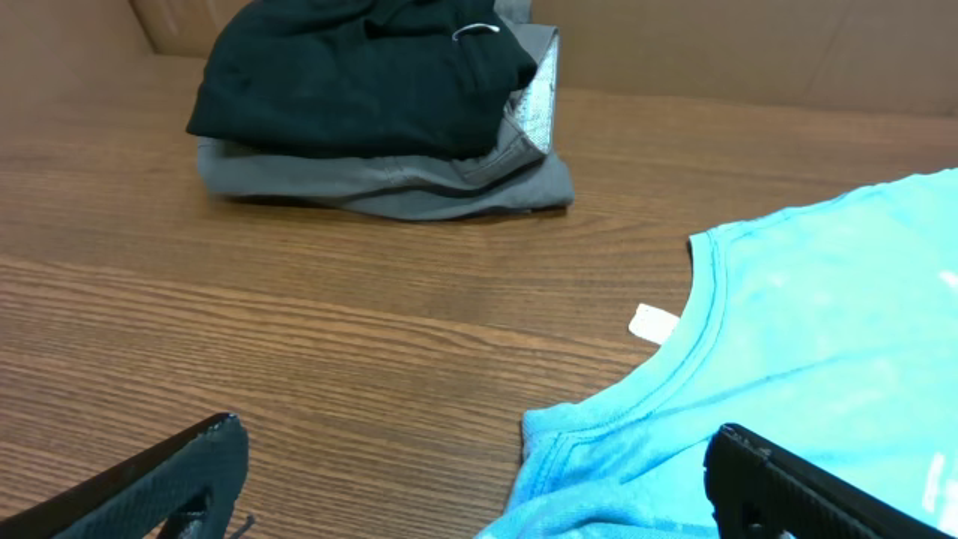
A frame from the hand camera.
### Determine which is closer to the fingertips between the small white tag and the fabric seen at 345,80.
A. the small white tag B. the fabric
A.

